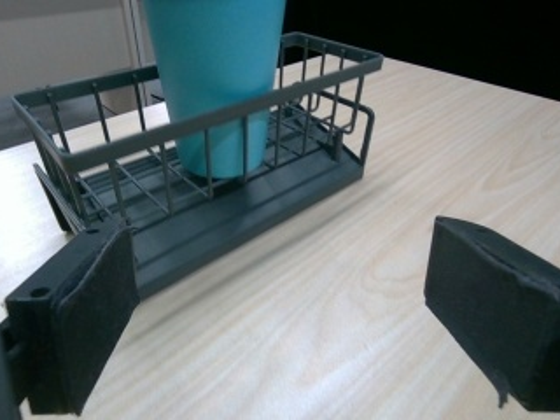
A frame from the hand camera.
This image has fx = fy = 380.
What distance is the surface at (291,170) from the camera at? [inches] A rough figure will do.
12 in, roughly.

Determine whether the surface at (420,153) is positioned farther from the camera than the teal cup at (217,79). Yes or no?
yes

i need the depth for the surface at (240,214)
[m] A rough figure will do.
The surface at (240,214) sits about 0.27 m away.

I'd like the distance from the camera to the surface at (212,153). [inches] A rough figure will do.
The surface at (212,153) sits about 9 in away.

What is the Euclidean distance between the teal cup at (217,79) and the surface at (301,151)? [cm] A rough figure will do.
Around 13 cm, point to point.

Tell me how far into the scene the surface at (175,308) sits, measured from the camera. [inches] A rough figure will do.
I'd estimate 9 in.

